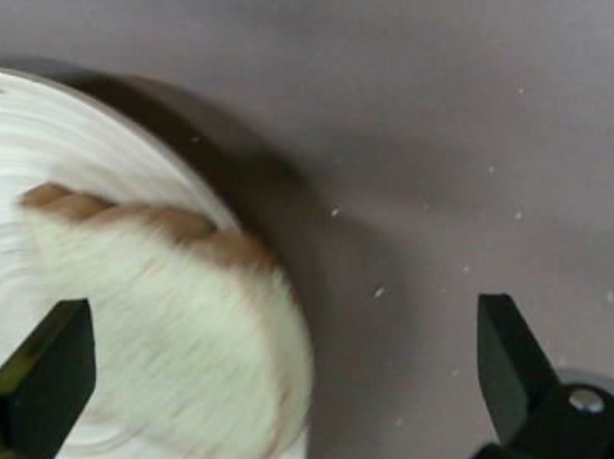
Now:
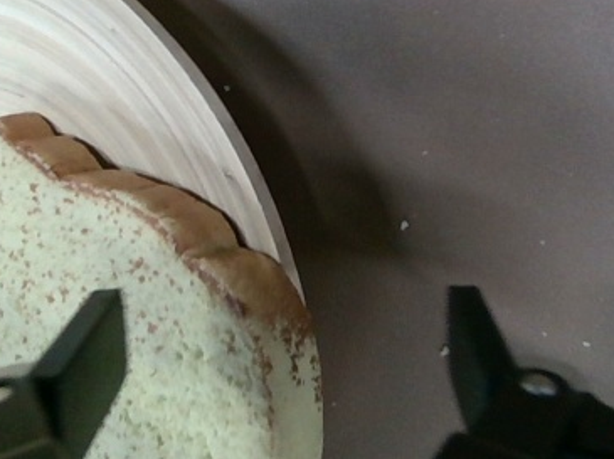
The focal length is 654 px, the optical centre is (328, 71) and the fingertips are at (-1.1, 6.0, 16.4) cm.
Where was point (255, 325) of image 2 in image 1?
[237, 271]
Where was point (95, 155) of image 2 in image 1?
[97, 201]
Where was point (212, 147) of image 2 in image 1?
[177, 178]
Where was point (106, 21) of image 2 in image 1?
[81, 120]
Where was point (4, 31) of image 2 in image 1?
[7, 142]
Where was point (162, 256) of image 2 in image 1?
[162, 253]
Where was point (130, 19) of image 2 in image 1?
[98, 117]
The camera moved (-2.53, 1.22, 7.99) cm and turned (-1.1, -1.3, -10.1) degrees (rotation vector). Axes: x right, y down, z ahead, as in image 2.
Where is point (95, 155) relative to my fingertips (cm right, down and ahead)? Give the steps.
In image 1: (97, 201)
Lens distortion: small
Corrected for the turn = (97, 201) rotated by (1.1, 1.3, 10.1) degrees = (96, 146)
Parallax in y = 146 − 155 = -9 px, too small to triangulate
Estimated depth ≈ 22.1 cm
Right of the camera = (x − centre x) × depth / focal length = (95 − 328) × 22.1 / 654 = -7.9 cm
Down from the camera = (y − centre y) × depth / focal length = (155 − 71) × 22.1 / 654 = 2.8 cm
Offset = (right, down, depth) − fingertips = (-7.9, 2.8, 22.1) − (-1.1, 6.0, 16.4) = (-6.8, -3.2, 5.7) cm
Between the fingers? no
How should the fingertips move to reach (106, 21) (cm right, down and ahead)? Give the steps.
In image 1: (81, 120)
Lens distortion: small
Corrected for the turn = (81, 120) rotated by (1.1, 1.3, 10.1) degrees = (94, 65)
Parallax in y = 65 − 21 = 44 px
Pixels from centre = 65 − 71 = -6 px
Depth = (focal length × move down − pixels from centre × move ahead) / parallax = (654 × 1.22 − (-6) × 7.99) / 44 = (797.88 − (-47.94)) / 44 = 845.82 / 44 = 19.2 cm
Right of the camera = (x − centre x) × depth / focal length = (106 − 328) × 19.2 / 654 = -6.5 cm
Down from the camera = (y − centre y) × depth / focal length = (21 − 71) × 19.2 / 654 = -1.5 cm
Offset = (right, down, depth) − fingertips = (-6.5, -1.5, 19.2) − (-1.1, 6.0, 16.4) = (-5.4, -7.5, 2.8) cm
Between the fingers? no
